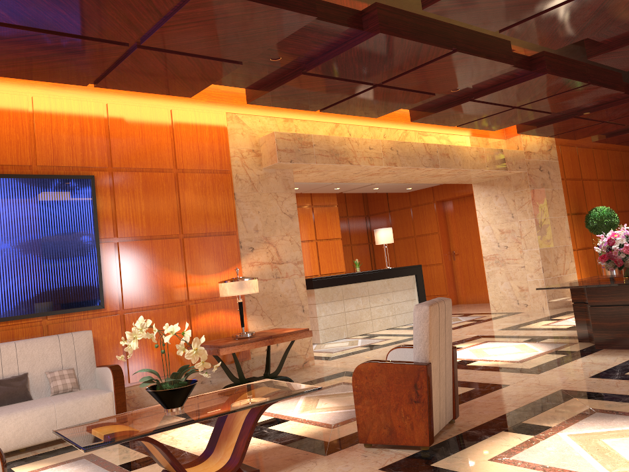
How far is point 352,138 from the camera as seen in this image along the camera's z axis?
8.65 m

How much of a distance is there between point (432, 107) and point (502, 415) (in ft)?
16.0

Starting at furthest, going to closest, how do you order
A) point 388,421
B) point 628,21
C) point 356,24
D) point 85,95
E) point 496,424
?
point 85,95 → point 628,21 → point 356,24 → point 496,424 → point 388,421

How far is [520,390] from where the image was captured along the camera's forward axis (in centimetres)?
534

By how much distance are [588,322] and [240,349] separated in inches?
168

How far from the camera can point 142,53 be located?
4947 millimetres

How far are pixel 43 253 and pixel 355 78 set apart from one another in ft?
12.3

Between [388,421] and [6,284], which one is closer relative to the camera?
[388,421]

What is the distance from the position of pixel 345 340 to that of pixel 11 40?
292 inches

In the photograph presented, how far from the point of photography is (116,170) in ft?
21.8

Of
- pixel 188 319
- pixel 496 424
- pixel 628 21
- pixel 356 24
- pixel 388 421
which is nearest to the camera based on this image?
pixel 388 421

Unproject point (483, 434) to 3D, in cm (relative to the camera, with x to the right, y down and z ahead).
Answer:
(118, 139, 419)

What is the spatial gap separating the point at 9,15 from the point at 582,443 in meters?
4.78

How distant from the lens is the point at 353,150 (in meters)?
8.63

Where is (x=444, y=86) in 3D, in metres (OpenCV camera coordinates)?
(1.56, -1.80, 6.99)

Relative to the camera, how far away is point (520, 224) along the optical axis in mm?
11835

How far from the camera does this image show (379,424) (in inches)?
161

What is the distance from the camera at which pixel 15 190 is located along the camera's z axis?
5.87 metres

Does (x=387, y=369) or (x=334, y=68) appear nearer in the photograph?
(x=387, y=369)

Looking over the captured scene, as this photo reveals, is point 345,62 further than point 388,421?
Yes

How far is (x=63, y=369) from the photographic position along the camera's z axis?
5728mm

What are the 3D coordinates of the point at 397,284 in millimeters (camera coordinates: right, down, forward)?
(1649, 968, 11712)

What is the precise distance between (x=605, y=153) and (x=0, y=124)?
45.3 feet
